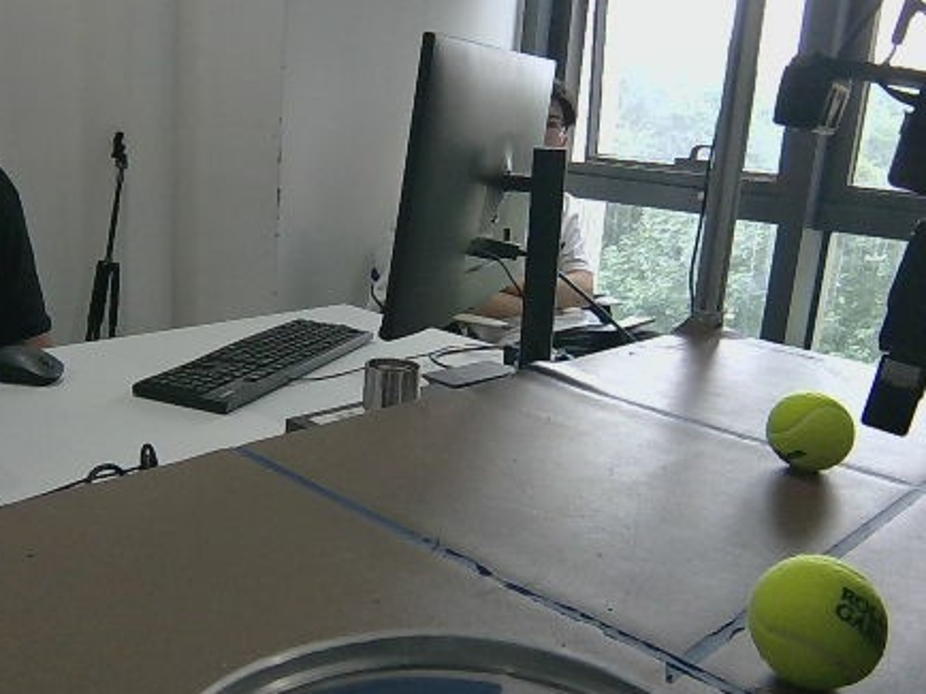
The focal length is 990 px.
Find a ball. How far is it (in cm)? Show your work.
Position in the image: (818, 616)
Edges: (817, 556), (817, 688)
Apparent size = 688 - 556 = 132 px
Physical size ≈ 6.6 cm
Distance from the camera = focal length * physical size / apparent size = 990 * 6.6 / 132 = 49.5 cm
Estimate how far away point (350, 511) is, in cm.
71.5
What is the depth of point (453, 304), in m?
1.204
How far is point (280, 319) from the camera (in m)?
1.634
